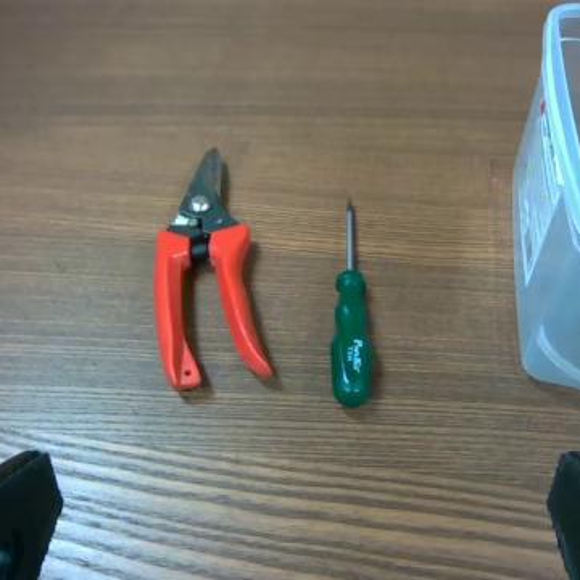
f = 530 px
Question: how far to the screwdriver at (352, 345) from the fingertips
Give it in millimetres. Leave out the unit.
Answer: 140

Question: Do you need to move left to be aligned with the pliers at (205, 236)? (yes/no)
Answer: Yes.

Question: Along the approach vector, what's the offset from the TCP to the pliers at (205, 236), in millimetres? Leave out the unit.
Answer: 200

